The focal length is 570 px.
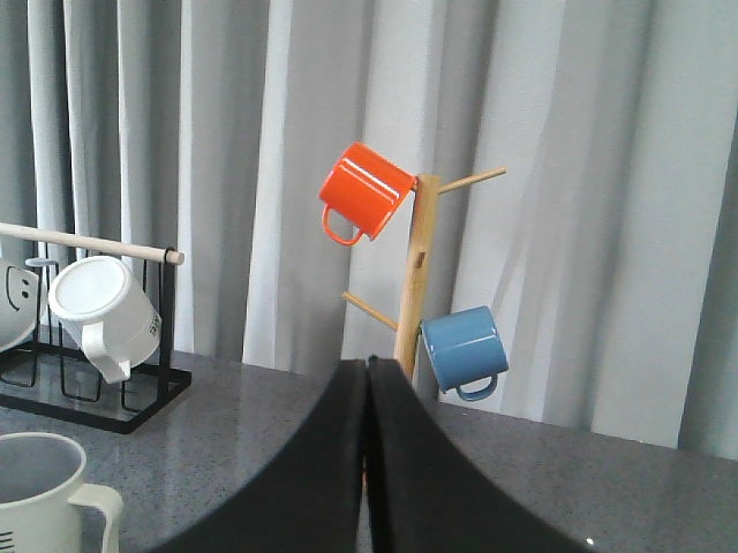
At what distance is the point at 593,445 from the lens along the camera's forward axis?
650 mm

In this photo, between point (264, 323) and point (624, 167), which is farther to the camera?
point (264, 323)

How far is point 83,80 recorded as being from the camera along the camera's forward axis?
0.77 metres

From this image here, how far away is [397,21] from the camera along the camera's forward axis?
25.89 inches

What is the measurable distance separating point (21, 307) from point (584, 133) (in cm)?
63.8

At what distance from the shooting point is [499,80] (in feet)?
2.08

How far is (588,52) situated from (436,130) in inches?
7.05

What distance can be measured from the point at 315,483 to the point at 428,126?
2.069ft

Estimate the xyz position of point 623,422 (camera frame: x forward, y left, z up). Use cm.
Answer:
(67.3, -30.3, -18.7)

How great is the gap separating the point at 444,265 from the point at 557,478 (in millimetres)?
269

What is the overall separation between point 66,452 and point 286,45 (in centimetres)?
48.9

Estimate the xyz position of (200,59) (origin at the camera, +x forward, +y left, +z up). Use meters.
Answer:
(0.716, 0.206, 0.255)

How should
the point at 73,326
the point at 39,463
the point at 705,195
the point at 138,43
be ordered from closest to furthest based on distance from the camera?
the point at 39,463 → the point at 73,326 → the point at 705,195 → the point at 138,43

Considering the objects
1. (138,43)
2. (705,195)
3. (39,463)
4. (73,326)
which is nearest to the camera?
(39,463)

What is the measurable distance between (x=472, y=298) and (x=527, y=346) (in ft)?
0.28

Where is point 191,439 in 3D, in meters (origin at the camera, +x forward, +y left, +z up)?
(0.578, 0.175, -0.178)

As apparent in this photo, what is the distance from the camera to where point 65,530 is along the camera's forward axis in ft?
1.14

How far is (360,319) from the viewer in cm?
72.8

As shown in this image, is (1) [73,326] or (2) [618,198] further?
(2) [618,198]

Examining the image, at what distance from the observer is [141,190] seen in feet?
2.58

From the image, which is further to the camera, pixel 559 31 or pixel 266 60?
pixel 266 60

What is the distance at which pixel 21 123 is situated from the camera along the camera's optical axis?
82.6 centimetres

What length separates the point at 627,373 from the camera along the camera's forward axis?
660 millimetres
